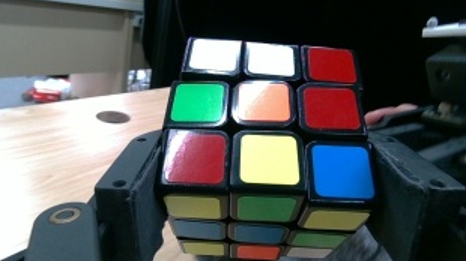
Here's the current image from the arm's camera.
### Could you tell me whether the colour-tiled puzzle cube would fit into a gap 0.13 meters wide? (yes/no)
Yes.

### How far into the scene is the colour-tiled puzzle cube, counting from the camera?
Approximately 0.085 meters.

### How long is the colour-tiled puzzle cube physically?
Approximately 0.082 meters.

